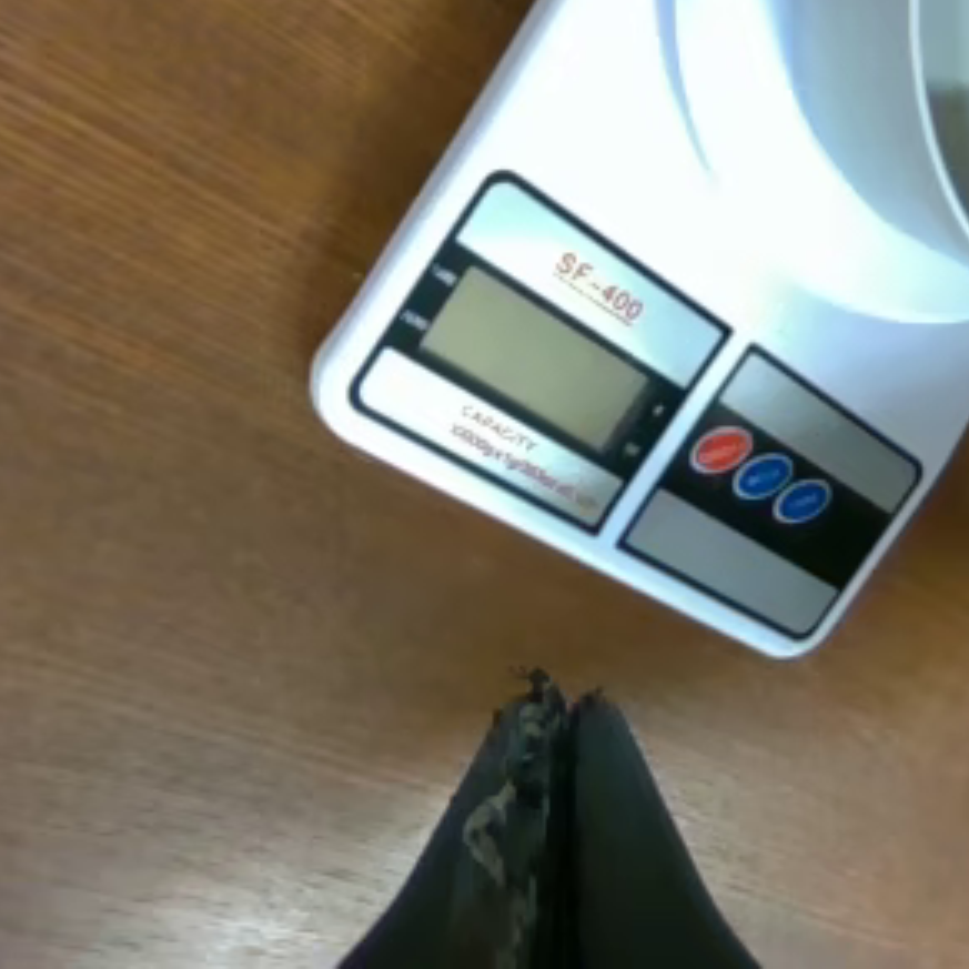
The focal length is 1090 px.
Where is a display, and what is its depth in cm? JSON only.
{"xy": [494, 337], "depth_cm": 22.1}
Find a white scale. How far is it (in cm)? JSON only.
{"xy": [650, 351], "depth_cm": 23.6}
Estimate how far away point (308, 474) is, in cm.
22.8
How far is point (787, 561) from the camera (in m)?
0.27
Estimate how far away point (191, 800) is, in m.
0.23
